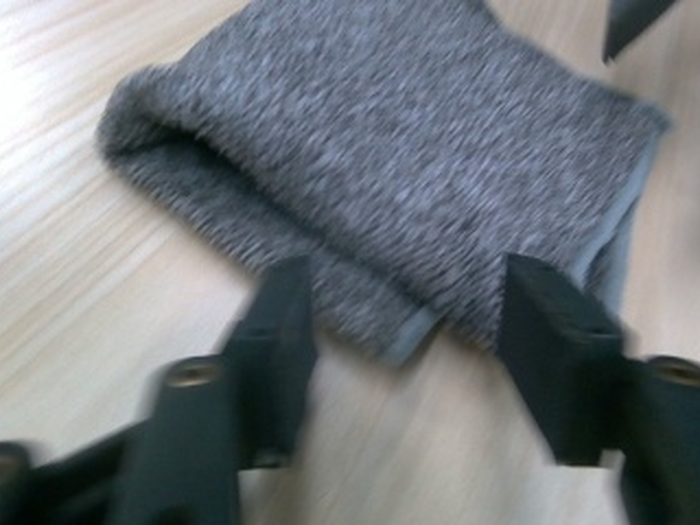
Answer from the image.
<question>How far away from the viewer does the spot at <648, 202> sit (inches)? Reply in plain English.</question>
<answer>7.1 inches, roughly.</answer>
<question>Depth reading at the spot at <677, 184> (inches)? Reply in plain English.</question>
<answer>The spot at <677, 184> sits about 7.4 inches away.</answer>
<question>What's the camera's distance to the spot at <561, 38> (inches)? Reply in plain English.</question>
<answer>I'd estimate 9.2 inches.</answer>
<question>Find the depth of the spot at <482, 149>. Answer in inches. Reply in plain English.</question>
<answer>Depth: 6.2 inches.</answer>
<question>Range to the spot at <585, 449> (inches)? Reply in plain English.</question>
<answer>The spot at <585, 449> sits about 2.8 inches away.</answer>
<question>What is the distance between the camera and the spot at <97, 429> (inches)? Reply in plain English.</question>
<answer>4.2 inches, roughly.</answer>
